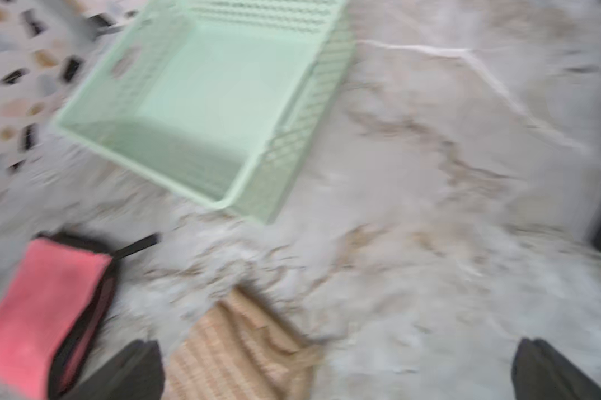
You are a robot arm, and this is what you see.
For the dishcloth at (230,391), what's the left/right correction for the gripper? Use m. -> 0.097 meters to the left
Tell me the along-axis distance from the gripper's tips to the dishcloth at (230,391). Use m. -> 0.141 meters
